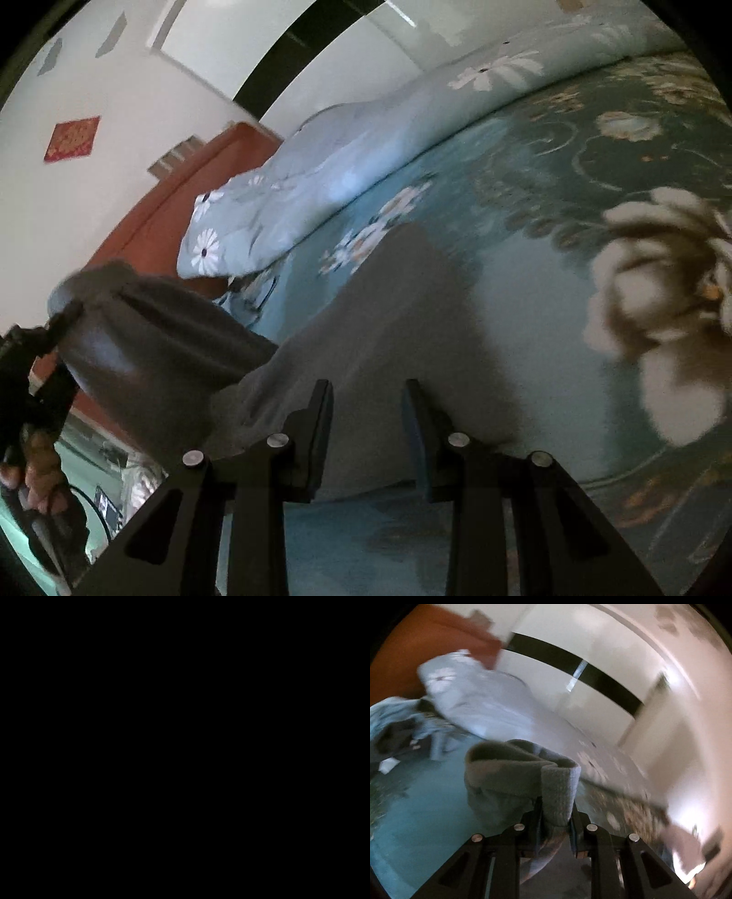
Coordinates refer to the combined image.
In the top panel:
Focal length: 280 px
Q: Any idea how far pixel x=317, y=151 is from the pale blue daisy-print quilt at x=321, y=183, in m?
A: About 0.442 m
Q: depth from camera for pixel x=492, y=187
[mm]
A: About 239 mm
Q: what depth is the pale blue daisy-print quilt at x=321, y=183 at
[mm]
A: About 626 mm
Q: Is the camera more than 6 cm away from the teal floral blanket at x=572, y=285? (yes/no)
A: Yes
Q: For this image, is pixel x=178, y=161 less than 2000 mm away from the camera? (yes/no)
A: Yes
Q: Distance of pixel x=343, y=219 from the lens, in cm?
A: About 53.4 cm
